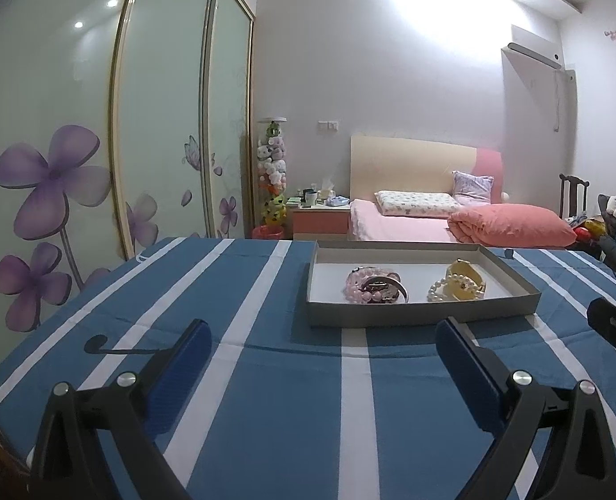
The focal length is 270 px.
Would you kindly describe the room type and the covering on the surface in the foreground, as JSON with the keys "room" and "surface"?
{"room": "bedroom", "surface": "blue cloth with white stripes"}
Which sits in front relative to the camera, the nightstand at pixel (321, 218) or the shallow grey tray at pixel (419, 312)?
the shallow grey tray
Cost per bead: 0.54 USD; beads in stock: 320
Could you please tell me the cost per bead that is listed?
The listed cost per bead is 0.54 USD.
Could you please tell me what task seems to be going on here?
Handling bracelet-like items in a tray
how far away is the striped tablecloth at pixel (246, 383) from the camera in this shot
around 0.23 m
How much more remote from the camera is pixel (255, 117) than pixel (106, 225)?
around 1.45 m
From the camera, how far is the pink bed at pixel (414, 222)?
around 1.74 m
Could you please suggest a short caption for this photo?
Robot grippers facing a tray of trinkets
